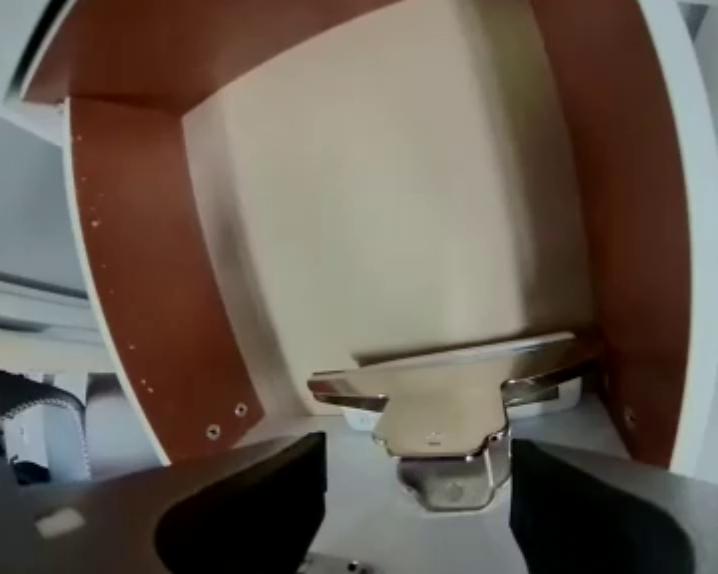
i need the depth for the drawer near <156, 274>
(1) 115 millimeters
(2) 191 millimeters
(2)

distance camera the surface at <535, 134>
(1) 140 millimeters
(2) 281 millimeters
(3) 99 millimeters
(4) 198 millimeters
(1)

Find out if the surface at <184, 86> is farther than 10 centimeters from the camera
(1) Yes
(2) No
(1)

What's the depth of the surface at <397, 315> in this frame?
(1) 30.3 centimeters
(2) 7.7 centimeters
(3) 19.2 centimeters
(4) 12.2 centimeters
(3)

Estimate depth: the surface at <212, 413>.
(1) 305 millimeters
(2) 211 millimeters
(2)

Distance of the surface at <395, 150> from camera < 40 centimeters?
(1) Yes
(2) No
(1)

